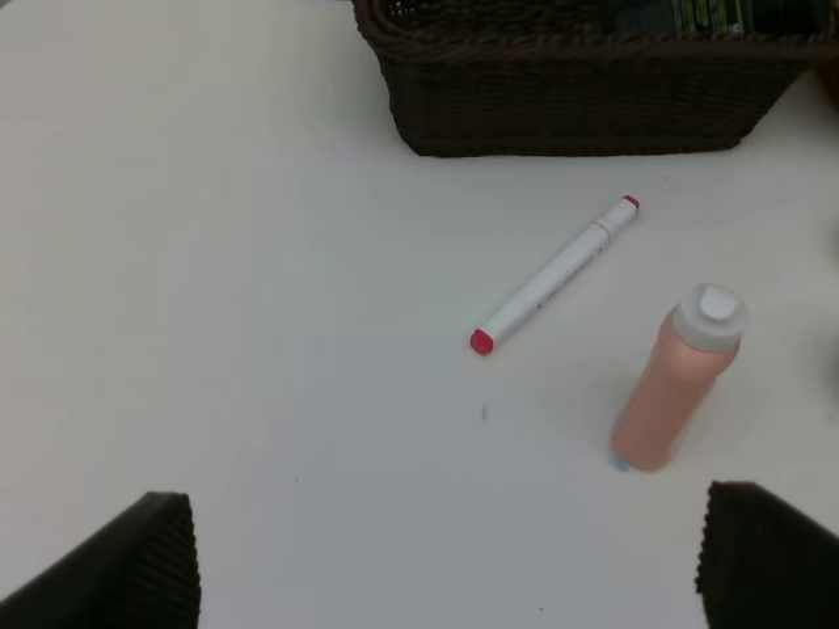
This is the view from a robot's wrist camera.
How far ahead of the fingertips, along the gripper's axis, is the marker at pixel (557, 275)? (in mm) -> 329 millimeters
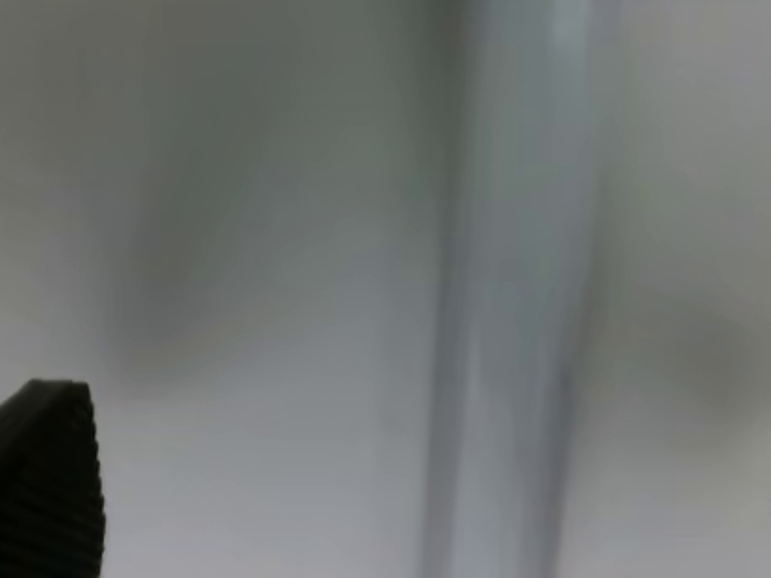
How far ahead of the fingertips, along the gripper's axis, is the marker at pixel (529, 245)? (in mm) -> 5 millimeters
